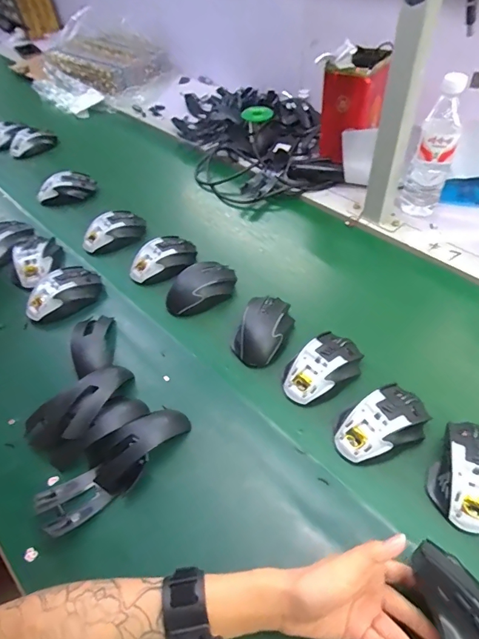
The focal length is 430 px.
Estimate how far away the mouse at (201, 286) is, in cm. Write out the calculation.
Edge pixels: (166, 307), (234, 270)
Physical size ≈ 12.2 cm
Size in the image = √((234 − 166)² + (307 − 270)²) = 77 px
Distance from the camera = focal length × physical size / size in the image = 430 × 12.2 / 77 = 68.1 cm
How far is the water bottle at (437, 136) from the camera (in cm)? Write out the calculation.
Edge pixels: (461, 73), (413, 216)
Physical size ≈ 25.5 cm
Size in the image = √((461 − 413)² + (216 − 73)²) = 151 px
Distance from the camera = focal length × physical size / size in the image = 430 × 25.5 / 151 = 72.6 cm
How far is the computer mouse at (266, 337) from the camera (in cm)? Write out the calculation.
Edge pixels: (278, 297), (251, 368)
Physical size ≈ 10.6 cm
Size in the image = √((278 − 251)² + (368 − 297)²) = 76 px
Distance from the camera = focal length × physical size / size in the image = 430 × 10.6 / 76 = 60.0 cm
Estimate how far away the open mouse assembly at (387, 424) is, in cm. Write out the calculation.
Edge pixels: (333, 440), (424, 405)
Physical size ≈ 11.4 cm
Size in the image = √((424 − 333)² + (440 − 405)²) = 97 px
Distance from the camera = focal length × physical size / size in the image = 430 × 11.4 / 97 = 50.5 cm
